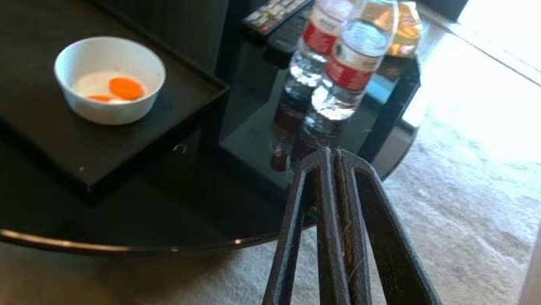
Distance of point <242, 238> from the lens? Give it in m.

0.534

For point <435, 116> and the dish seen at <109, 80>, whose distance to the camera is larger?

point <435, 116>

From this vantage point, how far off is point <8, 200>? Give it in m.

0.499

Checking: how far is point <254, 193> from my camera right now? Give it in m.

0.579

